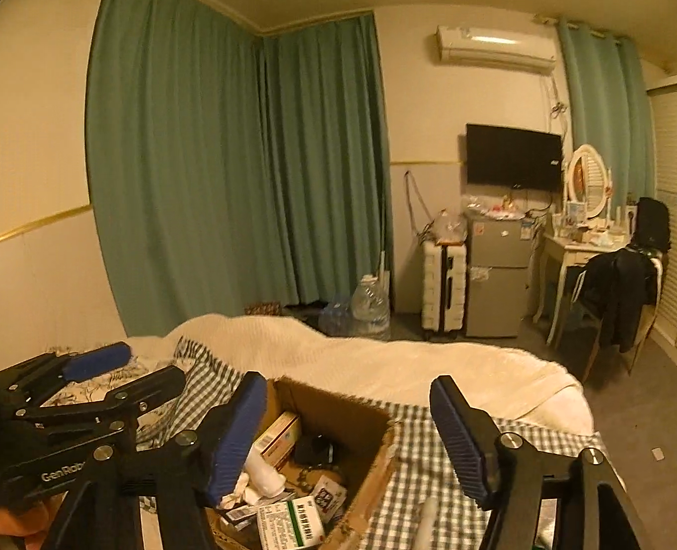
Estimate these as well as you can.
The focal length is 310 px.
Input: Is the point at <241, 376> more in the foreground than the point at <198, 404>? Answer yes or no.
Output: No
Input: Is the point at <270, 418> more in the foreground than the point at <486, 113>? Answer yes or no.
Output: Yes
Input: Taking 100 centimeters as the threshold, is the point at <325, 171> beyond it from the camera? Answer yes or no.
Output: Yes
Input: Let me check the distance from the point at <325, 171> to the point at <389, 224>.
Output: 64 centimeters
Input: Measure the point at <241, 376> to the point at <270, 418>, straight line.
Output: 24 centimeters
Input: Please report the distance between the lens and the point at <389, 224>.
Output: 222 centimeters
